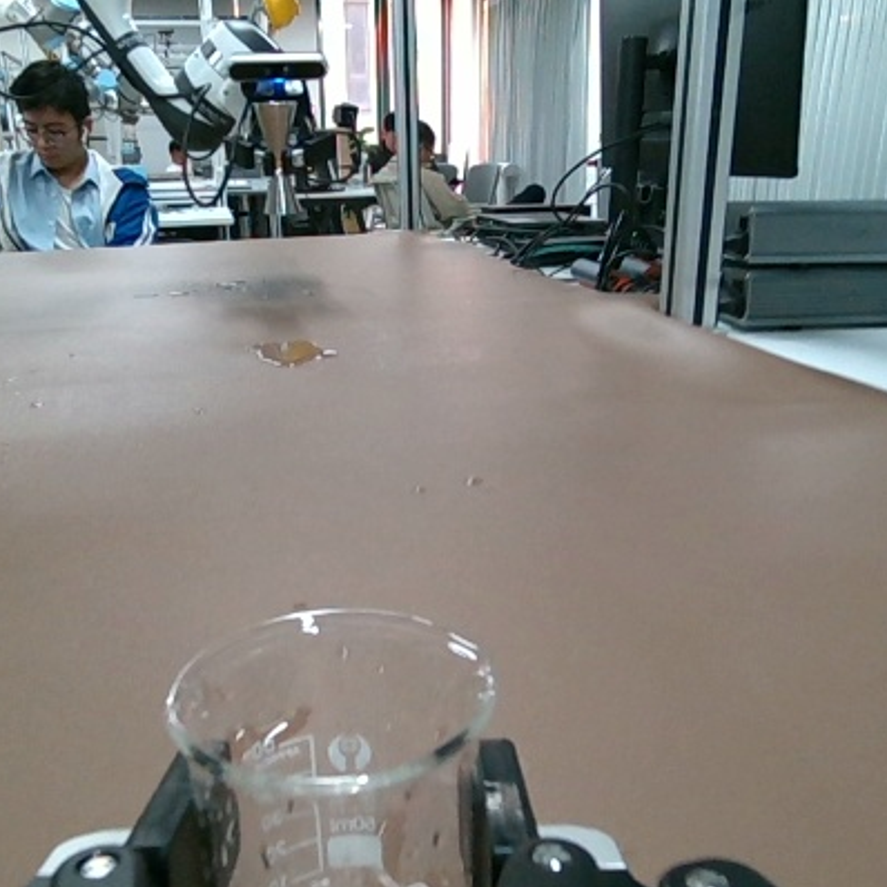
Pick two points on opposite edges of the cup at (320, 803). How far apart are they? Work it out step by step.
True size ≈ 4.1 cm
Opposite edges: (199, 803), (473, 803)
Size in the image = 473 - 199 = 274 px
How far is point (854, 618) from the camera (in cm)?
32.3
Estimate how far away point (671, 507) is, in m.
0.43
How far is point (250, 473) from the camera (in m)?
0.48
